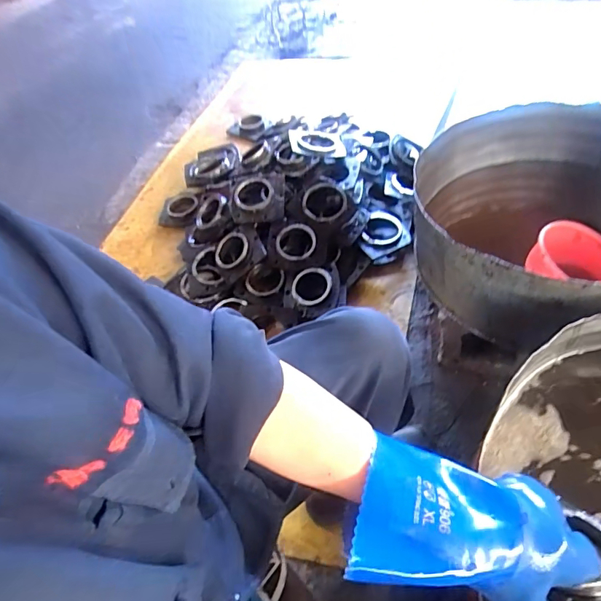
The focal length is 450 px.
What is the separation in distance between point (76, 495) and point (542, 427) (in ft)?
1.793

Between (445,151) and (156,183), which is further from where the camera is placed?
(156,183)

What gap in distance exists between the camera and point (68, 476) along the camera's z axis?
0.256 m

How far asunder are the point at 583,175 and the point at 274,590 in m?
1.027

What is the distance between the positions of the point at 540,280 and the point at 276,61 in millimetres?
1996

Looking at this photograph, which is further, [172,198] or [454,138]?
[172,198]

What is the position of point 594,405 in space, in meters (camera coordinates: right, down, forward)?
(0.410, 0.146, 0.566)

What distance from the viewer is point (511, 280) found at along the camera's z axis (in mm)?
673

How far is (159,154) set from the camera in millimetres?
1923

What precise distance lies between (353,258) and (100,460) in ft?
3.111

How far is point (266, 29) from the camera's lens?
8.420 feet

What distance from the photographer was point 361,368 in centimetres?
48.2

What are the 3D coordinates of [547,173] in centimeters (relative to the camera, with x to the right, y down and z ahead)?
(61.4, -31.4, 102.1)

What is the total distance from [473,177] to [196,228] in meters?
0.819

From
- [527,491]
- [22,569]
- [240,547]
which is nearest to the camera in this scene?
[22,569]

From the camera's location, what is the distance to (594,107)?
2.937 ft

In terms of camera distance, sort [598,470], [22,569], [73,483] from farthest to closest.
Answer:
[598,470] > [73,483] > [22,569]

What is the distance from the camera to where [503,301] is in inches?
28.07

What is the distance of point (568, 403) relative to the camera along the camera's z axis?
578 millimetres

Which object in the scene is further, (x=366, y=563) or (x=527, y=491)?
(x=527, y=491)

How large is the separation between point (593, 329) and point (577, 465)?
189 mm

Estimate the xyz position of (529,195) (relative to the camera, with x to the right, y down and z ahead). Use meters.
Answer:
(0.600, -0.273, 1.080)

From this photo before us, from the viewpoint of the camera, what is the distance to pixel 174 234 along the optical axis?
4.939 ft
